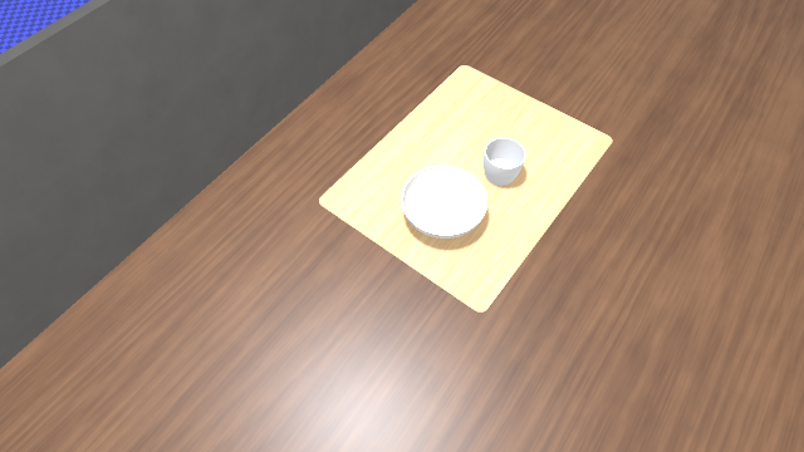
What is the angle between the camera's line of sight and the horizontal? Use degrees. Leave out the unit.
57

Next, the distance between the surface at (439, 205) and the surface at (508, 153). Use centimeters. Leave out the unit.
12

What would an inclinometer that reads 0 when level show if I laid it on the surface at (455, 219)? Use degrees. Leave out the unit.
2

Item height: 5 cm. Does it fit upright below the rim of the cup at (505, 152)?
no

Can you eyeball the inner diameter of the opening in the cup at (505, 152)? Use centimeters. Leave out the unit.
5

